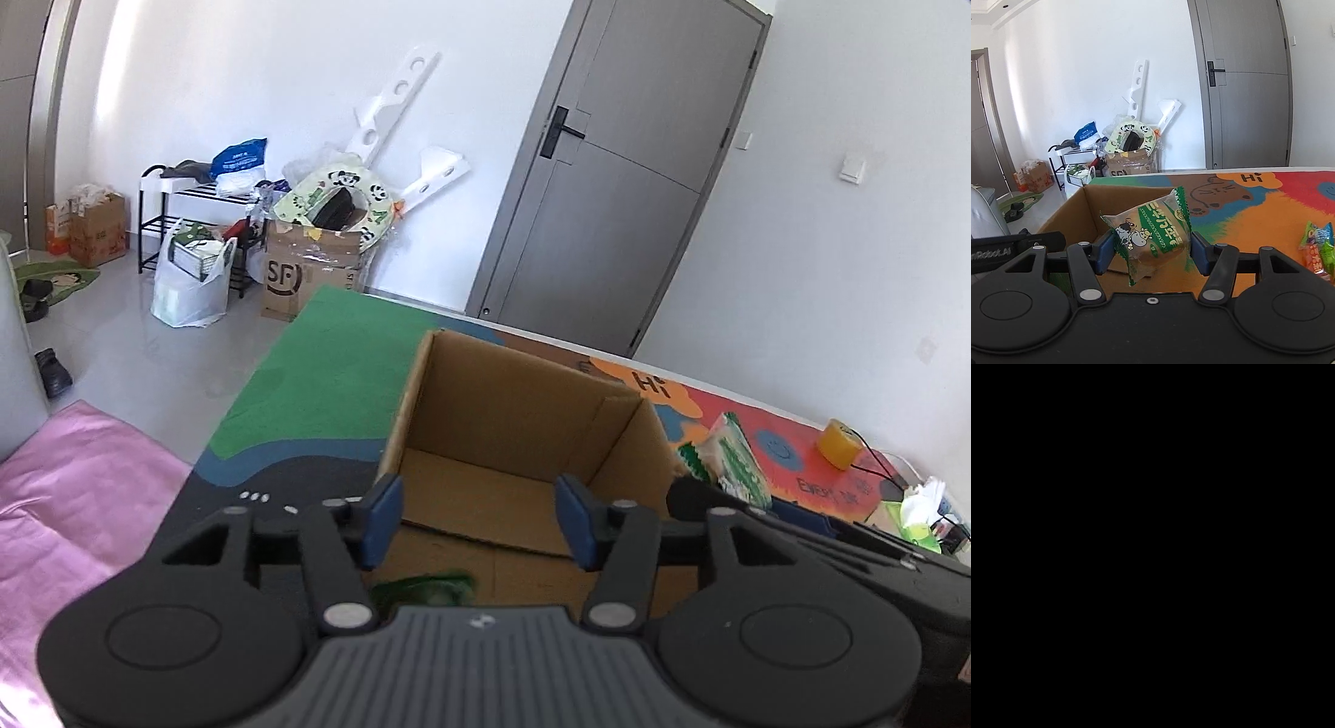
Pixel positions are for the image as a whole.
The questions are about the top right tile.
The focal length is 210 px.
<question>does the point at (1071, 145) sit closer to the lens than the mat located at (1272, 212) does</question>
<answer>No.</answer>
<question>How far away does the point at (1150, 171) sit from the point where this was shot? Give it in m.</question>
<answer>1.80 meters.</answer>
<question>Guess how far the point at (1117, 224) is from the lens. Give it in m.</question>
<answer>0.13 meters.</answer>
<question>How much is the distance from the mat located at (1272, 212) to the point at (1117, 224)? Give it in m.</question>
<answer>0.32 meters.</answer>
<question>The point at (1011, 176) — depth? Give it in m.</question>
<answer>2.34 meters.</answer>
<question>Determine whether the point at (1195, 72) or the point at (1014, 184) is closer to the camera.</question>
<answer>The point at (1195, 72).</answer>
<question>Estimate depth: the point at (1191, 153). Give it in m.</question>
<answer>1.93 meters.</answer>
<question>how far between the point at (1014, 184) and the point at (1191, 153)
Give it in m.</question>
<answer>2.30 meters.</answer>
